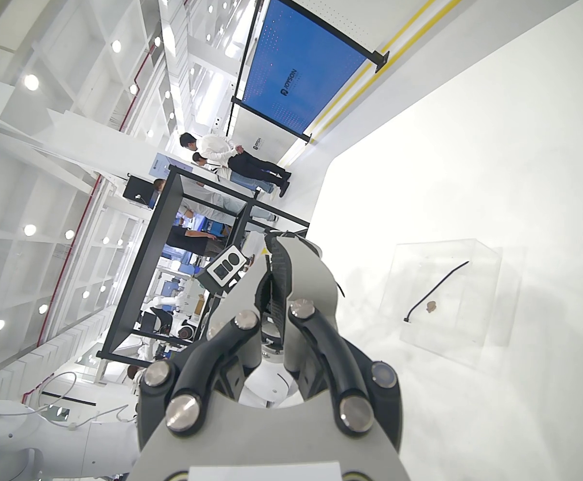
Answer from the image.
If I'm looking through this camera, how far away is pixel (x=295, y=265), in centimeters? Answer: Roughly 11.1 cm.
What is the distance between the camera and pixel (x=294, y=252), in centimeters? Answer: Around 11.9 cm.
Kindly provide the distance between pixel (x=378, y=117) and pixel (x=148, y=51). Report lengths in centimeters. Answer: That's roughly 618.4 cm.
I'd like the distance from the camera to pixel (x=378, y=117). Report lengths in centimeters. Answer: Pixel (x=378, y=117) sits about 198.9 cm away.
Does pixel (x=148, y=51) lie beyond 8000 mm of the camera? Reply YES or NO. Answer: NO
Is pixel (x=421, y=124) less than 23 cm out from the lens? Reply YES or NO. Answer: NO
